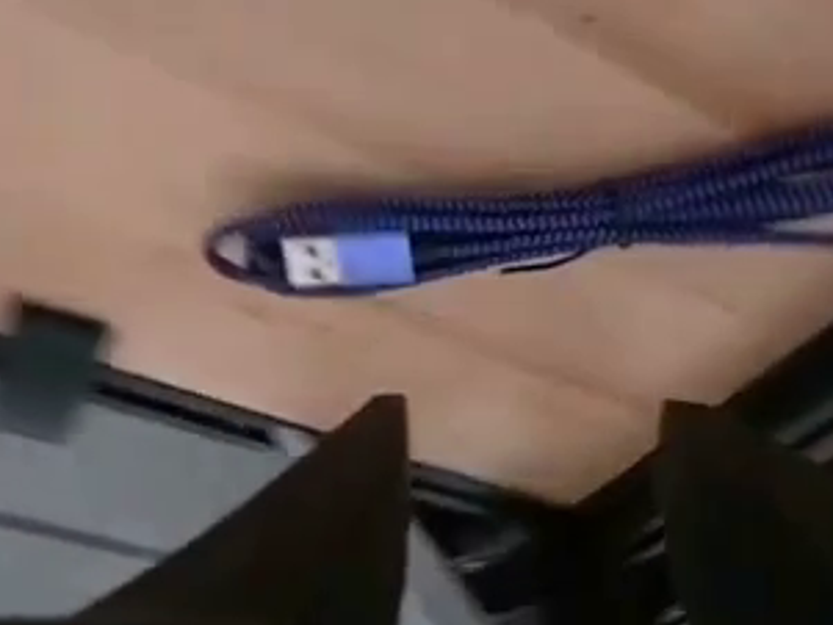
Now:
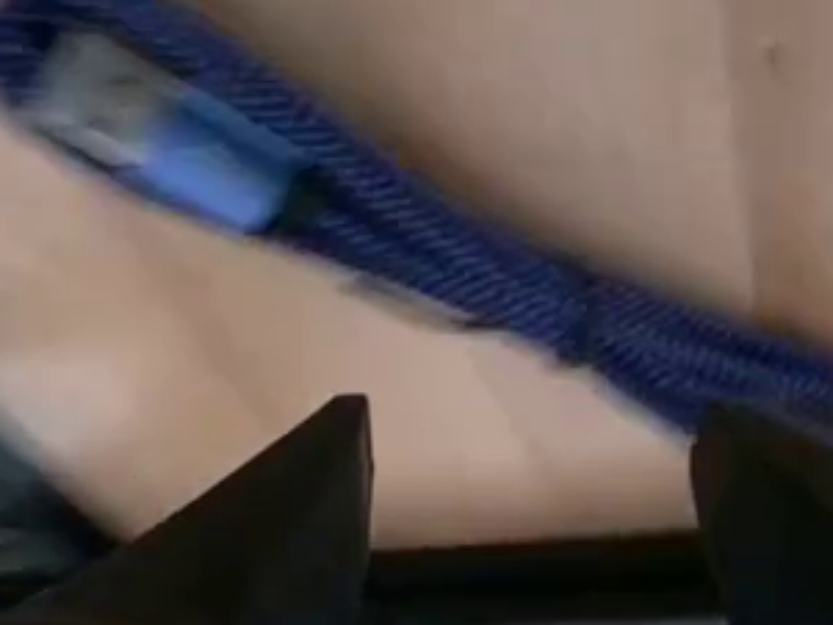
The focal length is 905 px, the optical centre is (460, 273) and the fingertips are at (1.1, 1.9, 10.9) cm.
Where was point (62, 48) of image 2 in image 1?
[284, 253]
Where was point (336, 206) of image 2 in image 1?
[438, 242]
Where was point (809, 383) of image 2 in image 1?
[792, 161]
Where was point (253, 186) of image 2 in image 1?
[399, 258]
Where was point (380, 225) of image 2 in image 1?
[467, 237]
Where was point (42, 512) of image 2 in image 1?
[505, 515]
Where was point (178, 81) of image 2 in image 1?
[330, 236]
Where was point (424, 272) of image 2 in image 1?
[511, 248]
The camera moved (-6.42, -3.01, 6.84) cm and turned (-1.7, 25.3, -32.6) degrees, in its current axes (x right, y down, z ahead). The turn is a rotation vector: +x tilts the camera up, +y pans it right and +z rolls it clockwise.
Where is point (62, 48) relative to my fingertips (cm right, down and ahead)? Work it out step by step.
In image 1: (284, 253)
Lens distortion: small
Without the rotation = (284, 253) rotated by (1.7, -25.3, 32.6) degrees = (-120, -18)
Disparity in x = -120 - 62 = -182 px
Pixels from centre = -120 - 460 = -580 px
Depth = (focal length × move right - pixels from centre × move ahead) / disparity = (905 × (-6.42) - (-580) × 6.84) / (-182) = (-5810.1 - (-3967.2)) / (-182) = -1842.9 / (-182) = 10.1 cm
Right of the camera = (x - centre x) × depth / focal length = (62 - 460) × 10.1 / 905 = -4.4 cm
Down from the camera = (y - centre y) × depth / focal length = (48 - 273) × 10.1 / 905 = -2.5 cm
Offset = (right, down, depth) - fingertips = (-4.4, -2.5, 10.1) - (1.1, 1.9, 10.9) = (-5.5, -4.4, -0.8) cm
Would closing now pinch that exact spot? no
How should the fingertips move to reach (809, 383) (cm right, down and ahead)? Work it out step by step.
In image 1: (792, 161)
Lens distortion: small
Without the rotation = (792, 161) rotated by (1.7, -25.3, 32.6) degrees = (413, 220)
Disparity in x = 413 - 809 = -396 px
Pixels from centre = 413 - 460 = -47 px
Depth = (focal length × move right - pixels from centre × move ahead) / disparity = (905 × (-6.42) - (-47) × 6.84) / (-396) = (-5810.1 - (-321.48)) / (-396) = -5488.62 / (-396) = 13.9 cm
Right of the camera = (x - centre x) × depth / focal length = (809 - 460) × 13.9 / 905 = 5.4 cm
Down from the camera = (y - centre y) × depth / focal length = (383 - 273) × 13.9 / 905 = 1.7 cm
Offset = (right, down, depth) - fingertips = (5.4, 1.7, 13.9) - (1.1, 1.9, 10.9) = (4.3, -0.2, 3.0) cm
Would closing now pinch that exact spot? no
